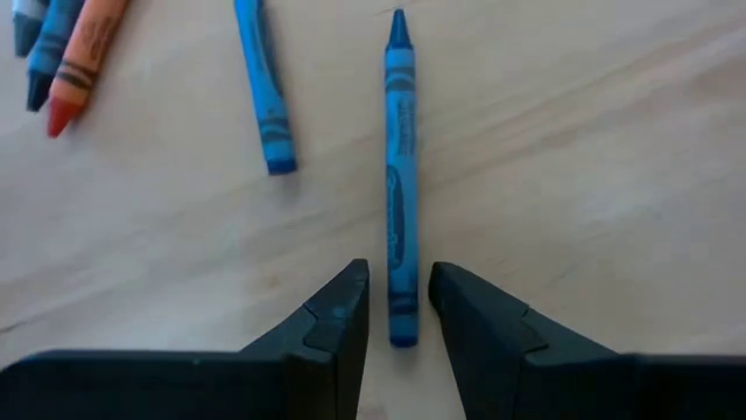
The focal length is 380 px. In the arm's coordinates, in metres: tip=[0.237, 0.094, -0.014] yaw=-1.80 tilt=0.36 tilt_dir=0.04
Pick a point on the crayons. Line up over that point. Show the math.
Crayons: at (72, 53)
Spot straight below the gripper: (410, 279)
Offset right in the picture ≈ -0.100 m
Offset up in the picture ≈ 0.068 m
Picture right, in the arm's axes = (cos(yaw), sin(yaw)) = (cos(-1.80), sin(-1.80)) = (-0.227, -0.974)
Picture up, in the arm's axes = (-sin(yaw), cos(yaw)) = (0.974, -0.227)
Move = offset right × picture right + offset up × picture up = -0.100 × (-0.227, -0.974) + 0.068 × (0.974, -0.227) = (0.089, 0.082) m
Target = tip + move = (0.237, 0.094) + (0.089, 0.082) = (0.326, 0.176) m
Length of the move = √(0.089² + 0.082²) = 0.121 m
Lined up already (within 0.02 m)? 0.121 ≥ 0.02, so no
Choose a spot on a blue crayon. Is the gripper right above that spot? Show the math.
Blue crayon: at (400, 174)
Spot straight below the gripper: (410, 279)
Offset right in the picture ≈ -0.002 m
Offset up in the picture ≈ 0.029 m
Picture right, in the arm's axes = (cos(yaw), sin(yaw)) = (cos(-1.80), sin(-1.80)) = (-0.227, -0.974)
Picture up, in the arm's axes = (-sin(yaw), cos(yaw)) = (0.974, -0.227)
Move = offset right × picture right + offset up × picture up = -0.002 × (-0.227, -0.974) + 0.029 × (0.974, -0.227) = (0.029, -0.005) m
Target = tip + move = (0.237, 0.094) + (0.029, -0.005) = (0.266, 0.089) m
Length of the move = √(0.029² + (-0.005)²) = 0.029 m
Lined up (within 0.02 m)? 0.029 ≥ 0.02, so no
